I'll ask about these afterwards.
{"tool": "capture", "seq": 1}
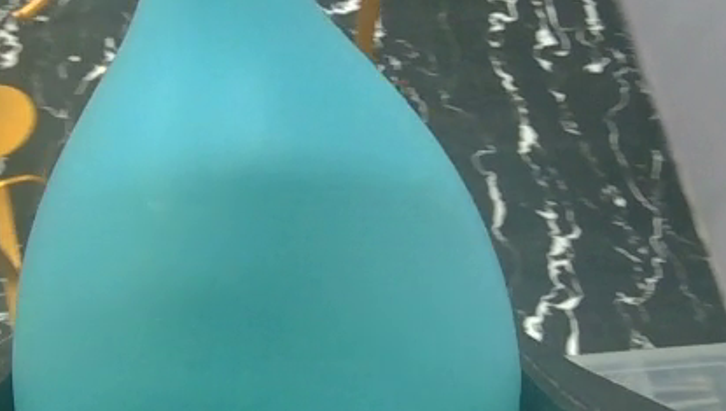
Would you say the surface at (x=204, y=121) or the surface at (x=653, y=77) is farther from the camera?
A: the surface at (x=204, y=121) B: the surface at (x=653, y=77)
B
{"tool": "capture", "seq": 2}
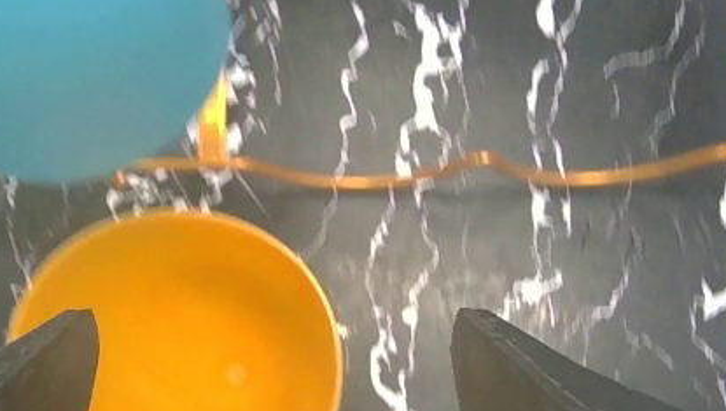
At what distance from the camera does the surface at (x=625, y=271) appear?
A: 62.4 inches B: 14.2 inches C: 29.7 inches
B
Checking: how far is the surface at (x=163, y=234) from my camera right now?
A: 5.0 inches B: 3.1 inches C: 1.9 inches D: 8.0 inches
D
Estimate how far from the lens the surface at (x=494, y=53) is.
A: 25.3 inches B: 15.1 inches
B
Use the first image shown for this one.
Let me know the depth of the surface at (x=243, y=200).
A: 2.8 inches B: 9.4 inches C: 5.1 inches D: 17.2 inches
A
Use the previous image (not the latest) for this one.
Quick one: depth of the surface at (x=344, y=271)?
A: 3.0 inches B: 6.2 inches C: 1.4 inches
A
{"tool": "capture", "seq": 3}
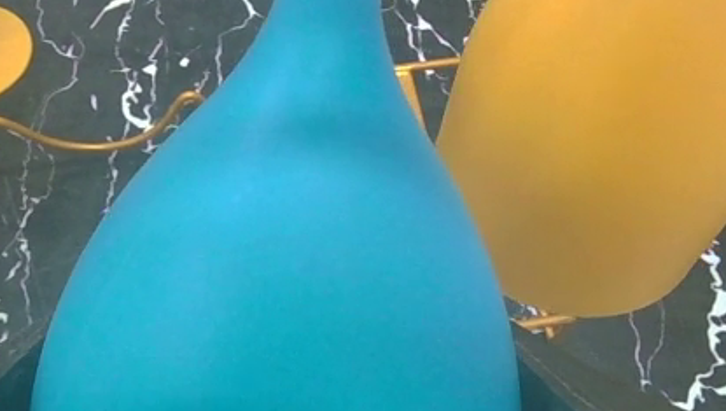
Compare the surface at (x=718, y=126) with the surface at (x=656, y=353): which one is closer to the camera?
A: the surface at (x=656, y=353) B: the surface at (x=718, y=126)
B
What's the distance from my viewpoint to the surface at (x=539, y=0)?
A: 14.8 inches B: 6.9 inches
B
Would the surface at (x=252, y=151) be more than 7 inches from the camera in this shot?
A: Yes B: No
B
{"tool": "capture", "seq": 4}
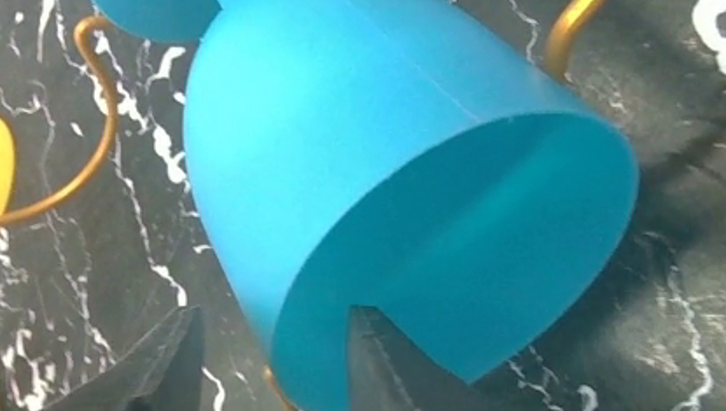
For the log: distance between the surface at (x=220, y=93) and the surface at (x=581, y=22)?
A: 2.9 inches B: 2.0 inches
A
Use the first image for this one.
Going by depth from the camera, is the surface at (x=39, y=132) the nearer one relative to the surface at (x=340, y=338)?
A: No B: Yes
A
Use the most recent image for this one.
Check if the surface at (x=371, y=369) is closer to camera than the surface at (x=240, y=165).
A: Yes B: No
A
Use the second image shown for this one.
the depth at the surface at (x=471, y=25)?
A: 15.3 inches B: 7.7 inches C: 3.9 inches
A
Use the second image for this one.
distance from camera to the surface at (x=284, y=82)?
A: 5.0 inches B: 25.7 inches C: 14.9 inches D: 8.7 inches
C
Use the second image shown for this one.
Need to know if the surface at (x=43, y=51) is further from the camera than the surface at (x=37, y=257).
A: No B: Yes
A
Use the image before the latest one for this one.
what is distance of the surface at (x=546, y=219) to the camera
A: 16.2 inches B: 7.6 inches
B
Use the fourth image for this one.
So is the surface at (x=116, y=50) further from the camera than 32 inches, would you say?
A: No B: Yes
A
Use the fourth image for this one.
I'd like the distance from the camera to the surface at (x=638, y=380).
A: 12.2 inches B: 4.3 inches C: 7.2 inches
C
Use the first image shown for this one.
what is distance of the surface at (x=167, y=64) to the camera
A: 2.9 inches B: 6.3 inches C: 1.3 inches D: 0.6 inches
A
